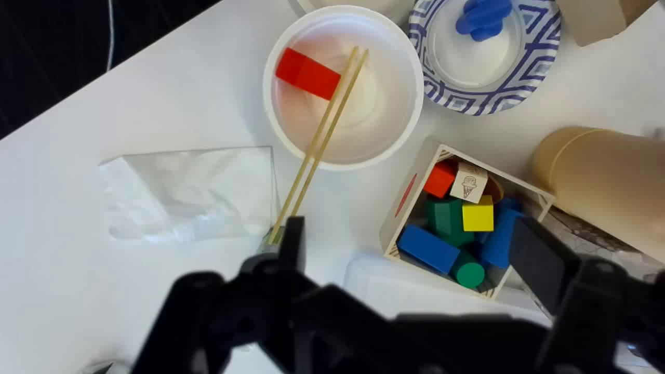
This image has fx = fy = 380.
farther from viewpoint the patterned plate at (542,52) vs the point at (10,61) ... point at (10,61)
farther from viewpoint the point at (295,34) vs the white bowl at (386,104) ... white bowl at (386,104)
farther from viewpoint the point at (450,109) vs the point at (285,54) ... point at (450,109)
farther from viewpoint the point at (107,42) vs the white napkin at (192,192) ... point at (107,42)
the point at (381,165) depth from viewpoint (centimetres) ... 44.9
the patterned plate at (542,52) to the white bowl at (386,104) straight line (centimetres) ... 16.0
depth reading for the point at (39,152) (centimetres) ... 44.8
